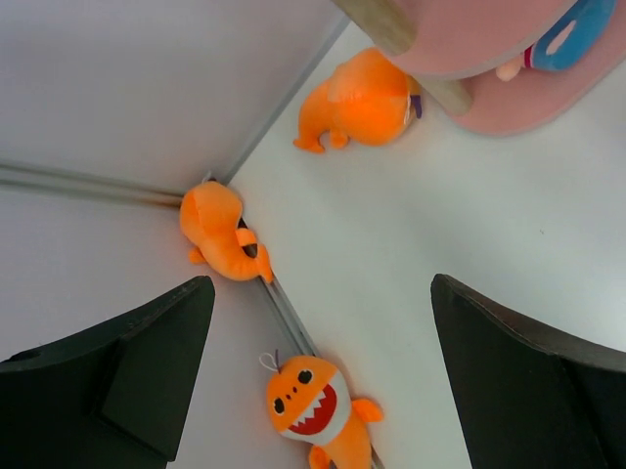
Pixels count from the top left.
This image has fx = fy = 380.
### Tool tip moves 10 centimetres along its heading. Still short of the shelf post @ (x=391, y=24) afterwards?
Yes.

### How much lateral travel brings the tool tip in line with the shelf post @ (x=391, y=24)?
Right: 5.4 centimetres.

